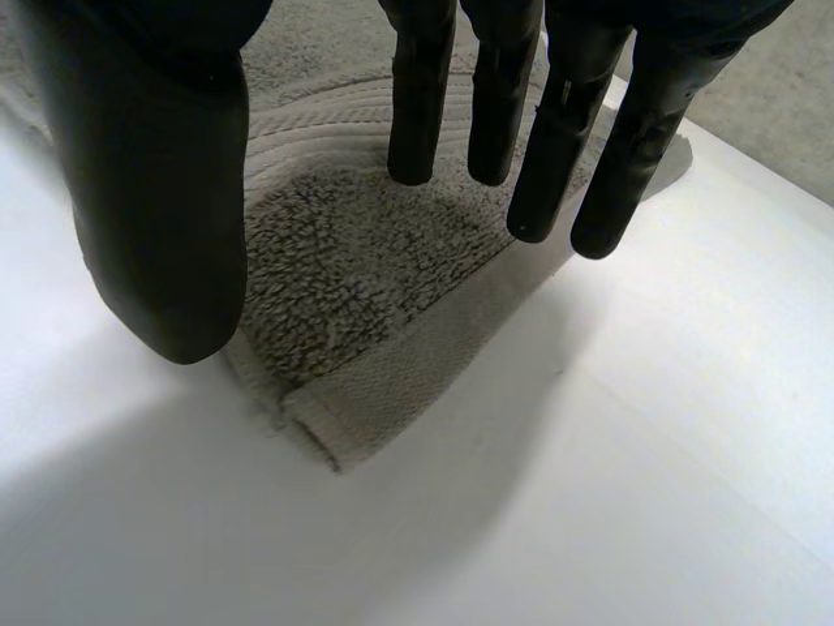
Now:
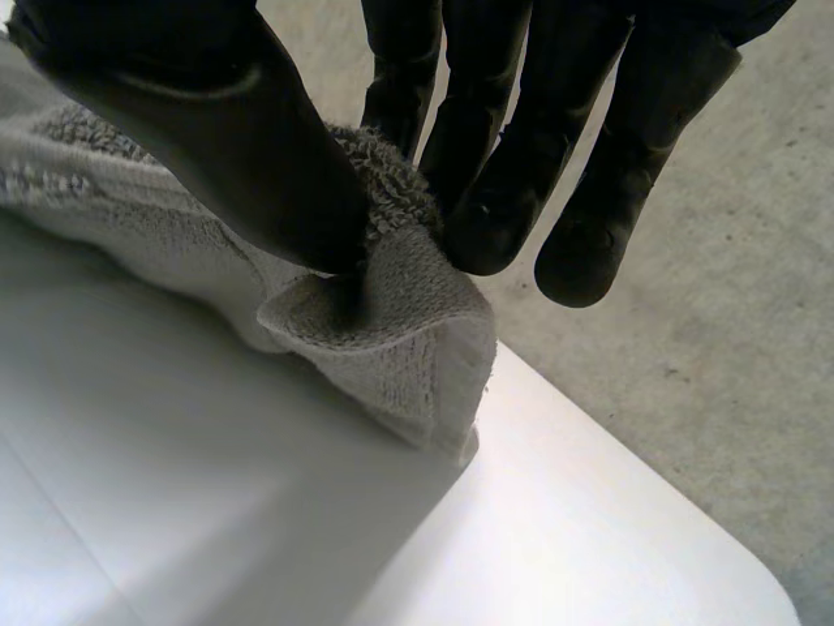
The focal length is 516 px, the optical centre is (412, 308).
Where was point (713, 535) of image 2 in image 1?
out of view
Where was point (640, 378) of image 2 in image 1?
out of view
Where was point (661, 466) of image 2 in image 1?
out of view
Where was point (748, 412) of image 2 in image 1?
out of view
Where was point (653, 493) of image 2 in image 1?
out of view
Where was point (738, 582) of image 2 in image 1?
out of view
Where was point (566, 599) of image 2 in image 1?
out of view
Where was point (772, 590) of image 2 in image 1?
out of view
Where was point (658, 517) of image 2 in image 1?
out of view
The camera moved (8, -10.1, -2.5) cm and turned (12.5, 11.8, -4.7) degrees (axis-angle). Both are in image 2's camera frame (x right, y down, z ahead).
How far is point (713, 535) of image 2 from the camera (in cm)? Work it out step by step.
Match in image 1: out of view, so can't triangulate
Estimated depth ≈ 57.0 cm
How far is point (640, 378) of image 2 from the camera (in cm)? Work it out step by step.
Match in image 1: out of view, so can't triangulate
Estimated depth ≈ 62.2 cm
